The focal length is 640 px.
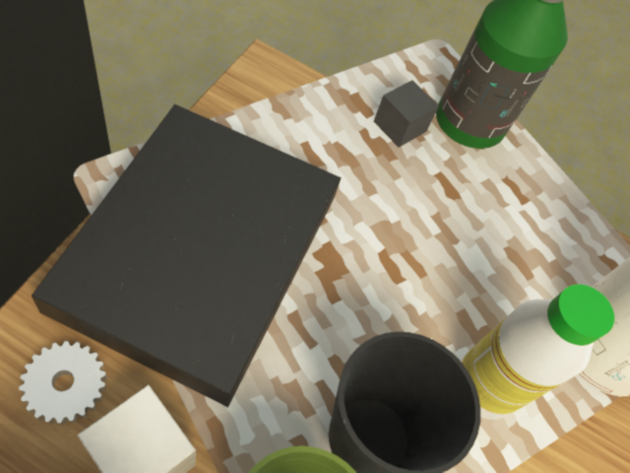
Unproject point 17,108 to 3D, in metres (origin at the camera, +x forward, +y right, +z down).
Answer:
(0.693, -0.332, -0.142)

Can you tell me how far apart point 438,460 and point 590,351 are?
104 millimetres

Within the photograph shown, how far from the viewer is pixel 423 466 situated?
0.364m

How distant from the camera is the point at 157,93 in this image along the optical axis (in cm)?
131.6

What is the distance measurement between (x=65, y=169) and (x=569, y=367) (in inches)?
27.65

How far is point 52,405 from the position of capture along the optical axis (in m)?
0.392

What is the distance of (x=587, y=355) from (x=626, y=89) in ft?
4.527

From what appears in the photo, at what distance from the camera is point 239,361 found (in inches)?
15.93

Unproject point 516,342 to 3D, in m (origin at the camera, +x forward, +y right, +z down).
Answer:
(0.372, 0.114, 0.060)

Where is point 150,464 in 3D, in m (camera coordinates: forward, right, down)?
(0.350, -0.092, 0.127)

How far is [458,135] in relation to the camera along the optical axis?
561 mm

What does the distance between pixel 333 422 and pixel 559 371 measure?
0.131m

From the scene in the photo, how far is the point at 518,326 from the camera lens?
1.224 ft

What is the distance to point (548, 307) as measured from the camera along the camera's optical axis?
1.169ft

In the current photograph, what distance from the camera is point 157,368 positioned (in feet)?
1.358

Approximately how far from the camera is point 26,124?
2.367 ft

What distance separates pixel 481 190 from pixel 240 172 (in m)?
0.207

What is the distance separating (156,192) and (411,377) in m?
0.219
